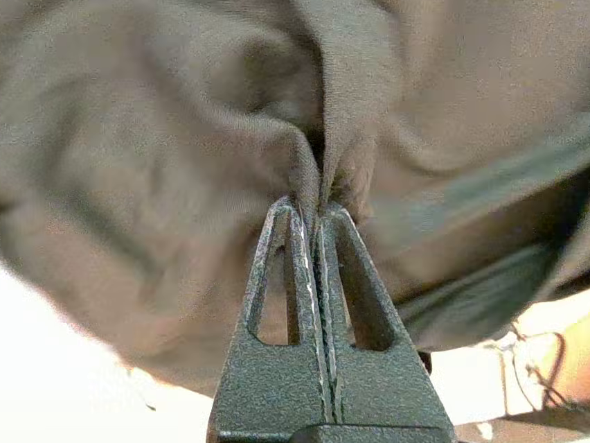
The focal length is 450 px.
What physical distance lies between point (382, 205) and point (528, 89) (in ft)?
0.21

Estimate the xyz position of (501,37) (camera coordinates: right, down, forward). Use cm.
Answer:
(6.7, -6.0, 15.2)

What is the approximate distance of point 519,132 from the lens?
0.551 feet

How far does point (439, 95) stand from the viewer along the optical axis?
15.7cm

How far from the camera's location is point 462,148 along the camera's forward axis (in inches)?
6.55

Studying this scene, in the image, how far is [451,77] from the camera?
0.509 feet

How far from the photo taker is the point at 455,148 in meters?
0.17

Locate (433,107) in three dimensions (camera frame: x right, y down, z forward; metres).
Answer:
(0.047, -0.039, 0.158)

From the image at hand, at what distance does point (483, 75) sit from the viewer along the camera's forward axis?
15.7cm

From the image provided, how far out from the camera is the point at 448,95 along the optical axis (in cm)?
15.8

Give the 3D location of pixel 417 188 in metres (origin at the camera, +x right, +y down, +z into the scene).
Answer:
(0.045, -0.012, 0.170)

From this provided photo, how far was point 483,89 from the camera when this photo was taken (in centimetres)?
15.9

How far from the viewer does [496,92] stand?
16.0 centimetres
